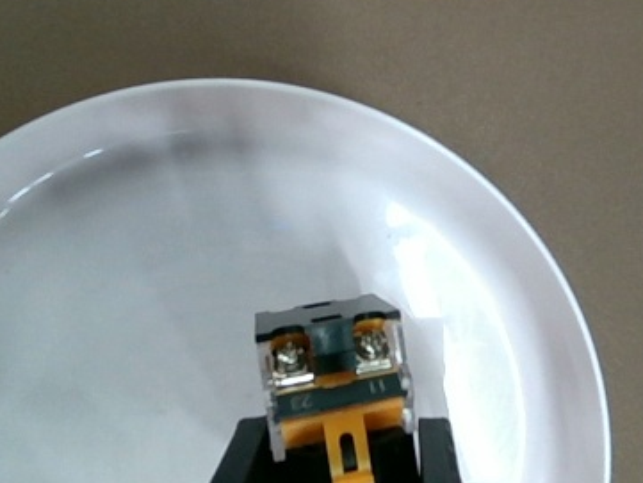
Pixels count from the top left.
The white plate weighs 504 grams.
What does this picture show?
A small orange and dark electrical part with two metal screws is at the gripper's black fingers, above a white plate on a brown surface.

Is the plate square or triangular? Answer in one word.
Round

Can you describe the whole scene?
A shiny white round plate sits on a plain brown surface, with part of it cut off by the edges of the picture. At the bottom, a small electrical component with orange and dark parts, clear sides and two screw terminals is between black gripper fingers. Light reflects off the plate on both sides.

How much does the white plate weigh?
The white plate weighs 504 grams.

Can you tell how far point x=344, y=232 is from the camera? (Unit: inches) Round it.
~7 in

